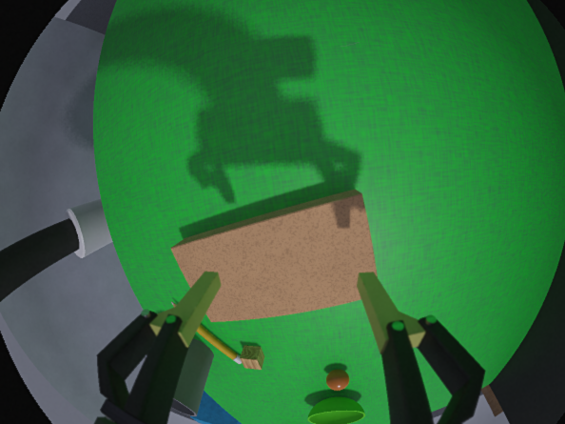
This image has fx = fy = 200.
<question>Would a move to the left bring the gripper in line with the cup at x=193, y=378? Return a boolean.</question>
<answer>True</answer>
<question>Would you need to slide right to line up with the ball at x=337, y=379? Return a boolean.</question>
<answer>True</answer>
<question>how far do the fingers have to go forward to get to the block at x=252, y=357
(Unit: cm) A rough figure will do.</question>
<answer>I'd say 5 cm.</answer>
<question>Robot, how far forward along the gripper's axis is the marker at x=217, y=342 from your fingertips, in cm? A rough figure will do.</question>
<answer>6 cm in the pointing direction.</answer>
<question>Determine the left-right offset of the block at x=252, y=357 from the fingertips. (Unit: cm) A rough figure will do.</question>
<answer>Roughly 5 cm left.</answer>
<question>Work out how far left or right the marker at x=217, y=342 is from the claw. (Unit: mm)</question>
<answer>Just about 105 mm left.</answer>
